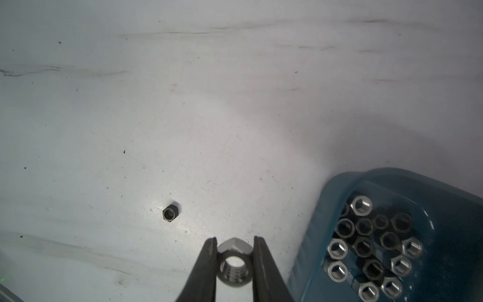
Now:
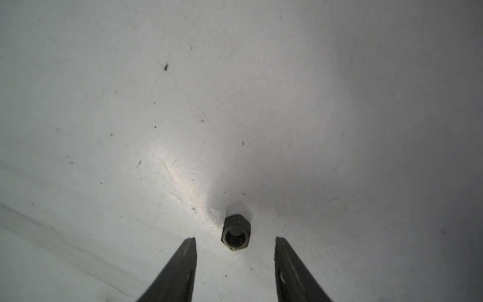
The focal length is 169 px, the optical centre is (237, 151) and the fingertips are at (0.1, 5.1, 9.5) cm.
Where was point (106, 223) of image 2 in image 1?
[111, 233]
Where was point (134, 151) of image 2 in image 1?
[118, 191]
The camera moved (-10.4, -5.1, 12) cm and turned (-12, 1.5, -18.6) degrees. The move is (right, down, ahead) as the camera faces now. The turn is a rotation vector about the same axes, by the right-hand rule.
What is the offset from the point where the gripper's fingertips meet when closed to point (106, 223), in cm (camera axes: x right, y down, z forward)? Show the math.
Match in image 1: (111, 233)
Lens distortion: small
Corrected for the turn = (111, 233) rotated by (12, -1.5, 18.6) degrees = (97, 152)
Parallax in y = 152 - 223 = -71 px
Pixels from centre = 152 - 151 = 1 px
Depth = (focal length · move down - pixels from centre · move ahead) / parallax = (169 · (-5.1) - 1 · 12) / (-71) = (-861.9 - 12) / (-71) = -873.9 / (-71) = 12.3 cm
Right of the camera ≈ -9.6 cm
Down from the camera ≈ 4.9 cm
Offset = (right, down, depth) - fingertips = (-9.6, 4.9, 12.3) - (0.1, 5.1, 9.5) = (-9.7, -0.2, 2.8) cm
Between the fingers? no
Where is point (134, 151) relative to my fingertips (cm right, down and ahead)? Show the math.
Match in image 1: (118, 191)
Lens distortion: small, but non-square pixels can throw off triangulation
Depth ≈ 10.6 cm
Right of the camera = (x - centre x) · depth / focal length = (134 - 237) · 10.6 / 169 = -6.5 cm
Down from the camera = (y - centre y) · depth / focal length = (151 - 151) · 10.6 / 169 = 0.0 cm
Offset = (right, down, depth) - fingertips = (-6.5, 0.0, 10.6) - (0.1, 5.1, 9.5) = (-6.6, -5.1, 1.1) cm
Between the fingers? no
